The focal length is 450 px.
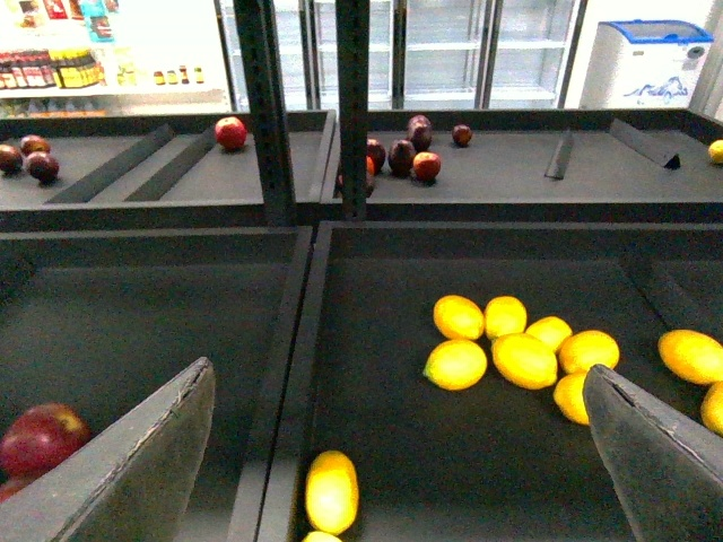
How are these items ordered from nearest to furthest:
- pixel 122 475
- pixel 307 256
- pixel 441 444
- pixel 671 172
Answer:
pixel 122 475, pixel 441 444, pixel 307 256, pixel 671 172

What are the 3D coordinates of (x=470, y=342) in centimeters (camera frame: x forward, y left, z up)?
(62.1, -15.0, -9.1)

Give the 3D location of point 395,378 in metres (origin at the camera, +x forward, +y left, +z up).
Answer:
(0.628, -0.047, -0.143)

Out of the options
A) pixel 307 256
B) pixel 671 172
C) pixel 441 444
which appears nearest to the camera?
pixel 441 444

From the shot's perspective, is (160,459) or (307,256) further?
(307,256)

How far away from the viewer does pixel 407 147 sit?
48.41 inches

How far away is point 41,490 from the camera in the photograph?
6.3 centimetres

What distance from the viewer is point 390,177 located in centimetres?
121.5

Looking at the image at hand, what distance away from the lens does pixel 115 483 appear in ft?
0.21

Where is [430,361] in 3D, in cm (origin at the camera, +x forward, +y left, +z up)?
(60.8, -9.3, -11.5)

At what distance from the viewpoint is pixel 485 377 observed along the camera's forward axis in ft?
2.06

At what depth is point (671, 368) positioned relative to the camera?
0.62 m

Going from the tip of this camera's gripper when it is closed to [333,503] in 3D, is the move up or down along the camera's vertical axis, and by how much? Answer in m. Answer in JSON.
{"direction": "down", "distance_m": 0.201}

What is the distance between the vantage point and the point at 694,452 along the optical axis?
72 mm

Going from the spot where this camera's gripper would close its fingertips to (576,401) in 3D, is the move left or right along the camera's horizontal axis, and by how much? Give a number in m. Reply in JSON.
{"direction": "right", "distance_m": 0.252}

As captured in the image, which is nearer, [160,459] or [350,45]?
[160,459]

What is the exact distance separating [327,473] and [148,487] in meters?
0.42

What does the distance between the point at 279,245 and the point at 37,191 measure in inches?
29.06

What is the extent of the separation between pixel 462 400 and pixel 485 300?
0.23 meters

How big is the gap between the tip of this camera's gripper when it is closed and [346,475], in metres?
0.41

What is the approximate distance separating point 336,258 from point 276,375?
0.37 metres

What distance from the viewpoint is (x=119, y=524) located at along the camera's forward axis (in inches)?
2.63

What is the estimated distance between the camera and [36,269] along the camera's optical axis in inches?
34.60

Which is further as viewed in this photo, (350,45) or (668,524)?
(350,45)

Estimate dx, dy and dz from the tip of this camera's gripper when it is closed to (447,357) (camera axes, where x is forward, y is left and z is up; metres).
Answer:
(0.494, -0.106, -0.084)

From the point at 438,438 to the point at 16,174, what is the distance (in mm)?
1350

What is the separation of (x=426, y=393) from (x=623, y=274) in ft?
1.56
